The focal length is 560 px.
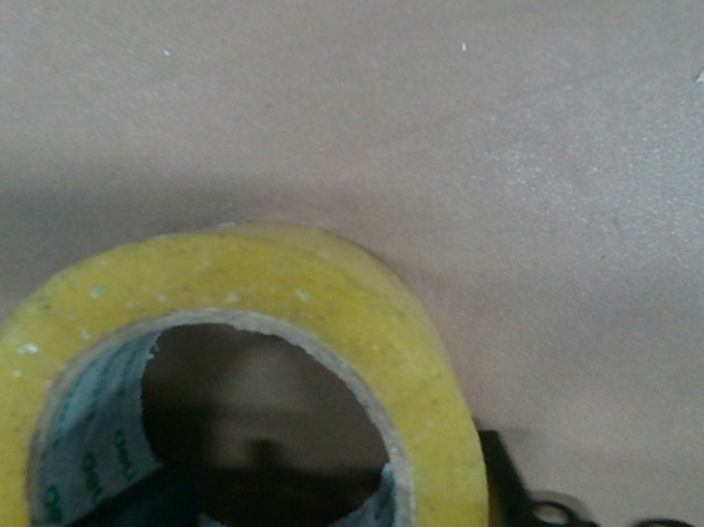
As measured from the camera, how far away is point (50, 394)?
0.115 m

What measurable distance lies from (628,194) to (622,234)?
1.0 centimetres

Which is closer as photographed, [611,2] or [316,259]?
[316,259]

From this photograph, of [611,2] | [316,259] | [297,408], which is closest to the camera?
[316,259]

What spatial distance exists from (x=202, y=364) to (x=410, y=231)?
6.8cm

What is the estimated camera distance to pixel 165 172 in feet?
0.474

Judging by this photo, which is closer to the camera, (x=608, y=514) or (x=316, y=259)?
(x=316, y=259)

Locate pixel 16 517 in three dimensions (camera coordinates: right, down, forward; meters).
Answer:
(-0.070, 0.053, 0.118)

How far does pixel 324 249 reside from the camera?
0.114 meters

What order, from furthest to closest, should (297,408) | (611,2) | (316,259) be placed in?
1. (297,408)
2. (611,2)
3. (316,259)

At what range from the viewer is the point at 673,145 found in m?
0.134

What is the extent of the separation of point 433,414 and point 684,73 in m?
0.103

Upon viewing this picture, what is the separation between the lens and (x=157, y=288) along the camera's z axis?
0.350 feet

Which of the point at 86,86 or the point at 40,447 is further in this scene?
the point at 86,86

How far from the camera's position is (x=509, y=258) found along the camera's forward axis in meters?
0.140

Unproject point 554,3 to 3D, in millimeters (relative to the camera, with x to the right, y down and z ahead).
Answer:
(49, -64, 131)

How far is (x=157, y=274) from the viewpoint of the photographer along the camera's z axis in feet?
0.348

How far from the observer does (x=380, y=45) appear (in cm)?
13.6

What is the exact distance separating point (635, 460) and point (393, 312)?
88mm

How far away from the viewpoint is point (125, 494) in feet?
0.404

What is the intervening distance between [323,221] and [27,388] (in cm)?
7.4

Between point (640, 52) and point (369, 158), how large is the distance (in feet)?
0.234

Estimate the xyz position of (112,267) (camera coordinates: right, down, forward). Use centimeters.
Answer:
(-4.6, 0.1, 10.7)
